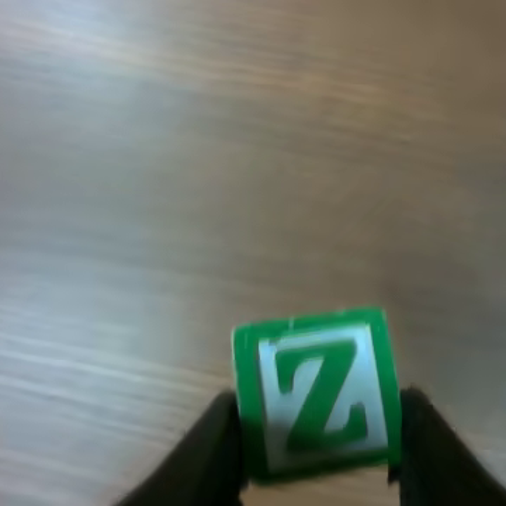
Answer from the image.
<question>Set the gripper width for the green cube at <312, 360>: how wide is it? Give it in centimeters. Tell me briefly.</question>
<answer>Roughly 3 centimeters.</answer>
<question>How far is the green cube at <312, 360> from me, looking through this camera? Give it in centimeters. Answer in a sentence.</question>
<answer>The green cube at <312, 360> sits about 9 centimeters away.</answer>
